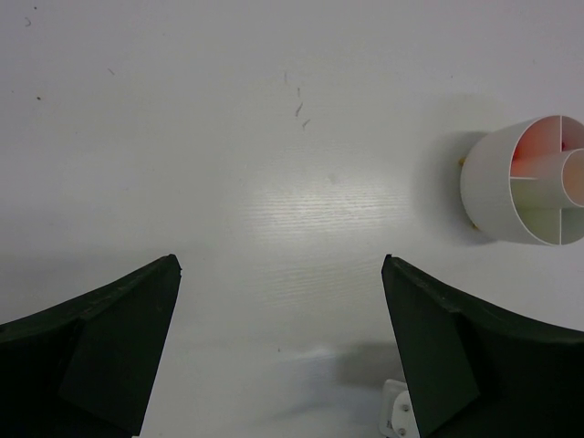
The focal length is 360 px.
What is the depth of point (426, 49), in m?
0.45
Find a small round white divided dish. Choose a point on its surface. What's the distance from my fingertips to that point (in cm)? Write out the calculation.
Where the fingertips would meet: at (279, 264), depth ≈ 14.9 cm
Small round white divided dish: at (522, 178), depth ≈ 37.9 cm
Ahead = object depth − fingertip depth = 37.9 − 14.9 = 23.0 cm
Right of the fingertips ≈ 25.0 cm
Down from the fingertips ≈ -6.3 cm
Distance = √(ahead² + right² + down²) = √(23.0² + 25.0² + (-6.3)²) = 34.5 cm
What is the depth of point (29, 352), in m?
0.07
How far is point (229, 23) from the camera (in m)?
0.39
